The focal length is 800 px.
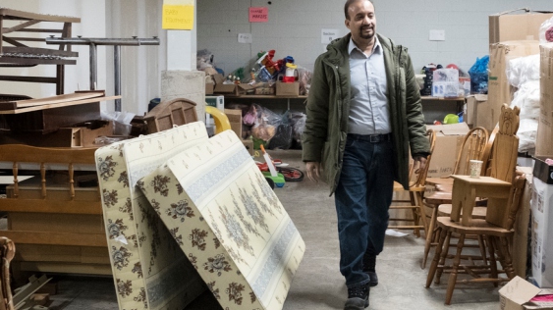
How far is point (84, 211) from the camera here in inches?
166

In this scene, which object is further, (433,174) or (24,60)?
(433,174)

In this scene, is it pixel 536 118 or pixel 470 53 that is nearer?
pixel 536 118

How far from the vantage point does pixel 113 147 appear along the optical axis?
3.58 m

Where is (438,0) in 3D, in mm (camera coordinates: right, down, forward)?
(2303, -2197, 11408)

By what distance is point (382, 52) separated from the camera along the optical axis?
4218 mm

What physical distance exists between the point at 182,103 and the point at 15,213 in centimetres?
184

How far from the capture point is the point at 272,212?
15.2ft

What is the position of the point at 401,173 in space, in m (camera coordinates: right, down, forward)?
(0.66, 0.10, 4.23)

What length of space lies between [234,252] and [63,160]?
1.18 meters

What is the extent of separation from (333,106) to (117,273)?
1.37 metres

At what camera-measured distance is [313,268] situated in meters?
5.01

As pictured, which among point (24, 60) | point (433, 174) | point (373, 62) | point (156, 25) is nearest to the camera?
point (373, 62)

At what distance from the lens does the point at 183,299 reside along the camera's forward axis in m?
4.04

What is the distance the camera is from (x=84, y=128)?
492 centimetres

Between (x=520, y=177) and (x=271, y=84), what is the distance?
713cm

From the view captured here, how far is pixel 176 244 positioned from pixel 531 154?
2.50 metres

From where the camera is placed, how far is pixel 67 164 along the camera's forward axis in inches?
167

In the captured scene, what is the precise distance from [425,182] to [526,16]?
81.9 inches

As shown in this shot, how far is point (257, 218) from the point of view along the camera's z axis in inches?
168

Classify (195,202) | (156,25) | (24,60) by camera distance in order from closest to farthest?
(195,202) → (24,60) → (156,25)

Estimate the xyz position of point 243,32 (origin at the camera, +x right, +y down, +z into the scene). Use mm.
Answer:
(-483, -1773, 11721)
